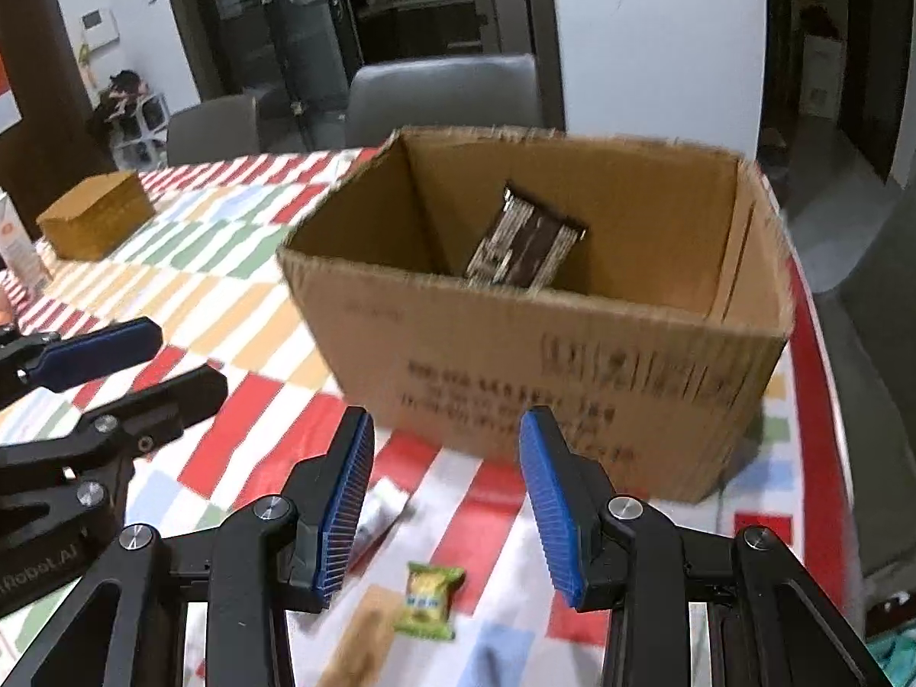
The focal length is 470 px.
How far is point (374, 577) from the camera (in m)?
0.228
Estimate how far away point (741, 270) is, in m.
0.227
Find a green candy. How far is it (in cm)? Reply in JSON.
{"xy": [430, 599], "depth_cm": 20.2}
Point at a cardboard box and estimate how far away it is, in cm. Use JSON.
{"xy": [562, 370], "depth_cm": 18.5}
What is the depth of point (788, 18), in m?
2.239
